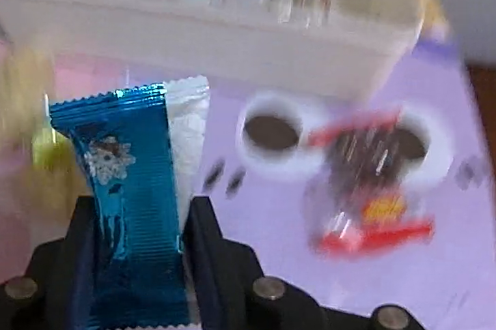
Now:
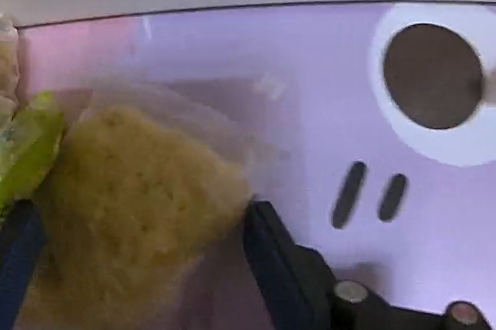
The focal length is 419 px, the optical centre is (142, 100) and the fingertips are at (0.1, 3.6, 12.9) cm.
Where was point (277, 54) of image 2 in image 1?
[194, 101]
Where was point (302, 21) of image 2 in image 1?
[212, 86]
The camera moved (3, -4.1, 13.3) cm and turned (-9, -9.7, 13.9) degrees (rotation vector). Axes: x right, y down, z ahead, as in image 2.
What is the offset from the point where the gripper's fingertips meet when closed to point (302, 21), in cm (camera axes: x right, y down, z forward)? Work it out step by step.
Same point in image 1: (212, 86)
Lens distortion: too large to triangulate
Depth ≈ 14.6 cm
Right of the camera ≈ 6.0 cm
Down from the camera ≈ -2.9 cm
Offset = (right, down, depth) - fingertips = (6.0, -2.9, 14.6) - (0.1, 3.6, 12.9) = (5.9, -6.5, 1.7) cm
Between the fingers? no
